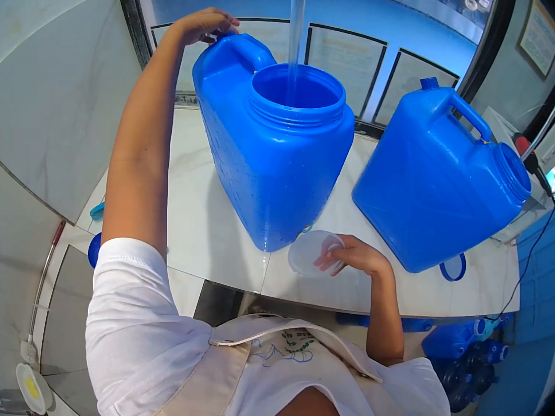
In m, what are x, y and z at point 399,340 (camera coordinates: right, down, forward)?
(0.230, 0.245, 0.318)

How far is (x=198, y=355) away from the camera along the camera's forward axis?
0.499 ft

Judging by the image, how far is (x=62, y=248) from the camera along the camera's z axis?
489 mm

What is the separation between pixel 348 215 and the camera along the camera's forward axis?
628 mm

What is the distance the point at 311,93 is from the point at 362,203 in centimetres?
41.3

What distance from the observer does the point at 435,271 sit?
1.780 feet

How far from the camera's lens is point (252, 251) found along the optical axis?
1.867ft

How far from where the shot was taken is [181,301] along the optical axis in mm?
492

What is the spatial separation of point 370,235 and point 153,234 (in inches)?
22.21

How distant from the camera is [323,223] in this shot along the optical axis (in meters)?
0.62

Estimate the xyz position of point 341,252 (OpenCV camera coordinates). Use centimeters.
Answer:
(11.3, 7.9, 38.4)

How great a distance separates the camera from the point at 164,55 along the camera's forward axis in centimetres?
21.5

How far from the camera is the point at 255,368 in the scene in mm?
186

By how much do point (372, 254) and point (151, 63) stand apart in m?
0.45

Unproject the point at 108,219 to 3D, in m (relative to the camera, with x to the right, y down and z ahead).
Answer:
(-0.153, 0.011, 0.162)
